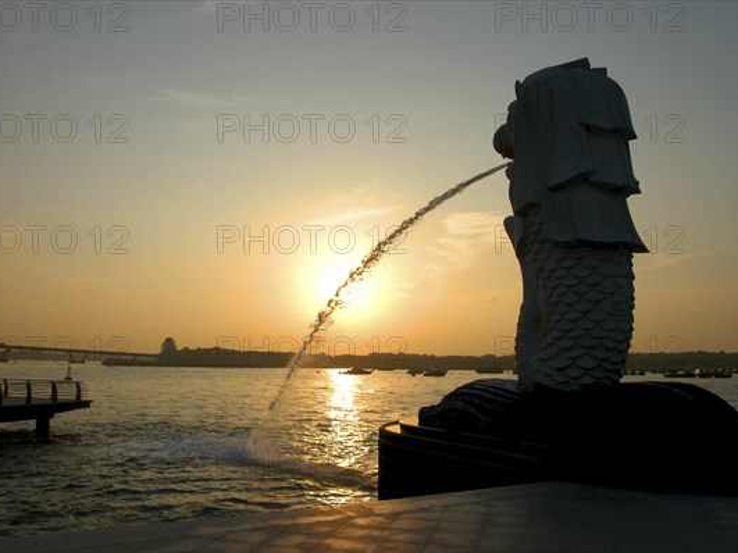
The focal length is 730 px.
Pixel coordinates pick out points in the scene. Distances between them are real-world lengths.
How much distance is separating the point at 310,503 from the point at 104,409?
3506cm

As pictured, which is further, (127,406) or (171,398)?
(171,398)

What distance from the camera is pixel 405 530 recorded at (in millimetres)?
6595

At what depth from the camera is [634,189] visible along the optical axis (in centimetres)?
1195

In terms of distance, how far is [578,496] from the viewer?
8.46 m

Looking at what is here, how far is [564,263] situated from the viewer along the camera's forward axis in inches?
457

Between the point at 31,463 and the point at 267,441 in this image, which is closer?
the point at 31,463

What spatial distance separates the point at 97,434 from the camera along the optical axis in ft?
97.1

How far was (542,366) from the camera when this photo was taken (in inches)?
456

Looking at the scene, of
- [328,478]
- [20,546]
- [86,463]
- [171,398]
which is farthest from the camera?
[171,398]

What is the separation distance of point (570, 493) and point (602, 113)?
248 inches

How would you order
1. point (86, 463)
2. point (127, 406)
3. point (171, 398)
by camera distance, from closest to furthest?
point (86, 463) → point (127, 406) → point (171, 398)

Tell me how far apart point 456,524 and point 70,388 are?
212 ft

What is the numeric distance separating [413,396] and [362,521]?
68040mm

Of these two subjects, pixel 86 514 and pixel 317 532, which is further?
pixel 86 514

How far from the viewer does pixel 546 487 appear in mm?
9026

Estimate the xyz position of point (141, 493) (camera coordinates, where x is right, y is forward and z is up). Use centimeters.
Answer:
(-502, 1600, -479)

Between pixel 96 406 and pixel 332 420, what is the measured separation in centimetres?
1936

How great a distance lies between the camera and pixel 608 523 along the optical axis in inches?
278

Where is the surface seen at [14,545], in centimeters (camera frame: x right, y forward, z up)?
(-294, 601, -223)

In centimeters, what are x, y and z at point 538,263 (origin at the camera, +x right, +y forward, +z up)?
(279, 1213, 22)

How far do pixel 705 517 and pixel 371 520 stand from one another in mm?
3383

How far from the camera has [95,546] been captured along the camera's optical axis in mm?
5968
